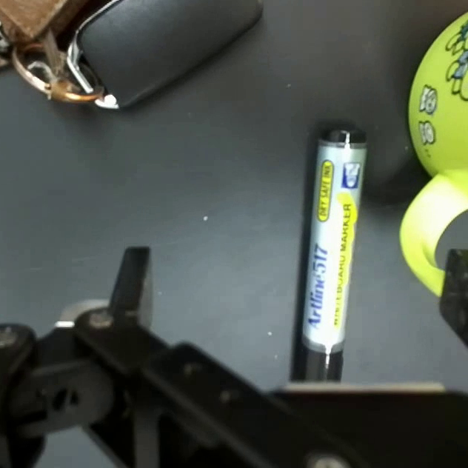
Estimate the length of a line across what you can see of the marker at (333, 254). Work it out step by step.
Actual size ≈ 1.7 cm
Edges: (308, 252), (352, 256)
Size in pixels = sqrt((352 - 308)^2 + (256 - 252)^2) = 44 px
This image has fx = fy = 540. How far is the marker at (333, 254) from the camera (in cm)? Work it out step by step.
Distance = focal length * actual size / size in pixels = 540 * 1.7 / 44 = 20.9 cm
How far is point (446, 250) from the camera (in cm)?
24.1
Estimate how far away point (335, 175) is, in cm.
20.8
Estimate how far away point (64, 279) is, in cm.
22.9
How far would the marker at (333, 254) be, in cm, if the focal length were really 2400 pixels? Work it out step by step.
Distance = focal length * actual size / size in pixels = 2400 * 1.7 / 44 = 92.7 cm
